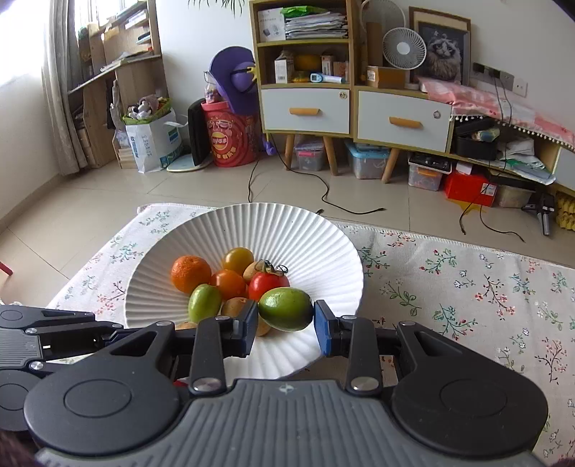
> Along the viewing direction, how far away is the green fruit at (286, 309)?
~13.2 centimeters
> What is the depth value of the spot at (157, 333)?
~8.1 centimeters
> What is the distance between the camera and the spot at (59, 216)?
~112.6 centimeters
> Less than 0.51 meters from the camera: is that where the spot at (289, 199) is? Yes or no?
no
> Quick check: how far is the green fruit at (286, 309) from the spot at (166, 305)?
~13.4 centimeters
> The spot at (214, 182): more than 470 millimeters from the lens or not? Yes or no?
yes
